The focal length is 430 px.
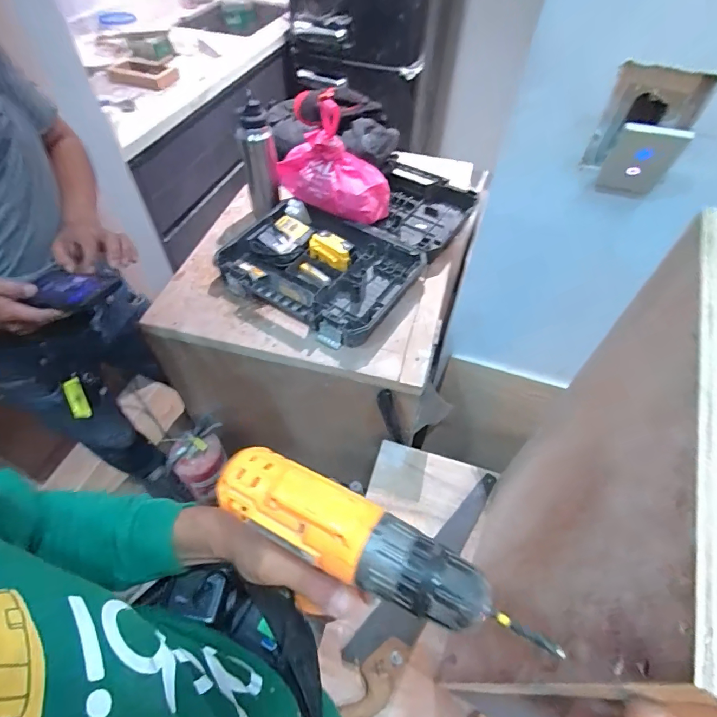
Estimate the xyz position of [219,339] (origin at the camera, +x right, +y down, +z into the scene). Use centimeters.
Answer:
(-30.8, -4.1, 94.7)

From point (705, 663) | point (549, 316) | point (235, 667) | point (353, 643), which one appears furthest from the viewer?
point (549, 316)

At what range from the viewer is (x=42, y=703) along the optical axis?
0.624 feet

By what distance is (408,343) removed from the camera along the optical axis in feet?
3.123

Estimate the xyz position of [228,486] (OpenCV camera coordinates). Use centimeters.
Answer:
(-8.9, 8.8, 29.3)

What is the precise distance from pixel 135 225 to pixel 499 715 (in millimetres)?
1684

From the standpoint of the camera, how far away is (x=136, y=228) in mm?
1534

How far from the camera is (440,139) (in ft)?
6.413

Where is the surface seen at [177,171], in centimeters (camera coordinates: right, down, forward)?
(-60.6, -62.6, 143.8)

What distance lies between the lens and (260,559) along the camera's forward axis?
1.003ft

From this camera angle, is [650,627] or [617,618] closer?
[650,627]

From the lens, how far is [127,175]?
1.342 meters

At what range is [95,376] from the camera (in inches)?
34.75

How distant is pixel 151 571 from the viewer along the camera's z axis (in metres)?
0.377

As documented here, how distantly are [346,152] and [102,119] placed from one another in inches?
26.44

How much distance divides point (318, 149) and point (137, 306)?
567 mm

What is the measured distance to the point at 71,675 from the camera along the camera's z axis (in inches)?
8.33

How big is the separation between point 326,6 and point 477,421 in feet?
5.780

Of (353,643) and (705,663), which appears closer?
(705,663)

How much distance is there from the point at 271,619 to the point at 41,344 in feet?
2.215

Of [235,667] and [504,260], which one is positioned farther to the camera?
[504,260]

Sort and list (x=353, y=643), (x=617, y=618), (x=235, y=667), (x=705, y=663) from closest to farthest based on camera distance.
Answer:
(x=705, y=663) < (x=617, y=618) < (x=235, y=667) < (x=353, y=643)

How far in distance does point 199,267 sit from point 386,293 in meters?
0.474
